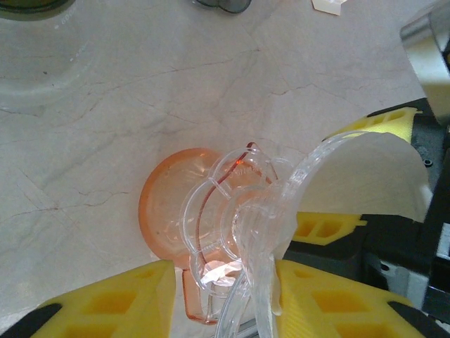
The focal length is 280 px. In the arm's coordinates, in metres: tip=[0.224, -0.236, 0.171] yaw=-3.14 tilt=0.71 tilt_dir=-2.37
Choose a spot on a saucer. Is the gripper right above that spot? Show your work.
Saucer: pixel (165, 211)
Going straight down, the gripper lands at: (122, 217)
Error right in the picture ≈ 0.035 m
Error up in the picture ≈ 0.001 m
Picture right, in the arm's axes = (cos(yaw), sin(yaw)) = (cos(-3.14), sin(-3.14)) = (-1.000, -0.002)
Picture up, in the arm's axes = (-sin(yaw), cos(yaw)) = (0.002, -1.000)
Move = error right * picture right + error up * picture up = 0.035 * (-1.000, -0.002) + 0.001 * (0.002, -1.000) = (-0.035, -0.001) m
Target = tip + move = (0.224, -0.236) + (-0.035, -0.001) = (0.189, -0.237) m
Length of the move = sqrt((-0.035)^2 + (-0.001)^2) = 0.035 m
Lined up (within 0.02 m)? 0.035 >= 0.02, so no
